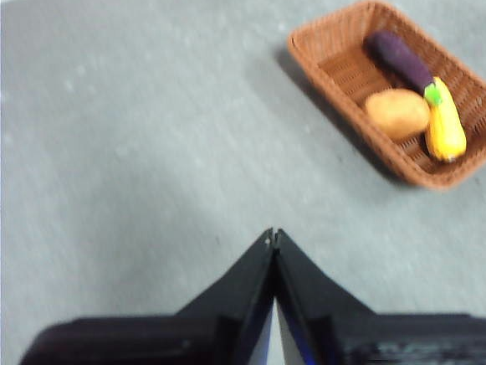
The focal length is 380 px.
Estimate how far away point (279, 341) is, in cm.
37.8
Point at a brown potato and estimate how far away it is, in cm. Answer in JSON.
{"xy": [397, 113], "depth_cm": 48.4}
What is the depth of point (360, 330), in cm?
5.4
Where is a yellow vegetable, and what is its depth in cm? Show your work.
Location: (445, 125)
Edges: (428, 86), (452, 159)
Size in pixels = sqrt((452 - 428)**2 + (159 - 86)**2) = 77 px
Actual size ~ 10.2 cm
Distance = focal length * actual size / size in pixels = 380 * 10.2 / 77 = 50.3 cm
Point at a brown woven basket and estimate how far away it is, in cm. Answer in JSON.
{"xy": [335, 59], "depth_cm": 60.1}
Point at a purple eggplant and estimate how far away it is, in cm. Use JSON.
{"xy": [401, 57], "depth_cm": 54.6}
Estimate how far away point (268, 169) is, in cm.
48.8
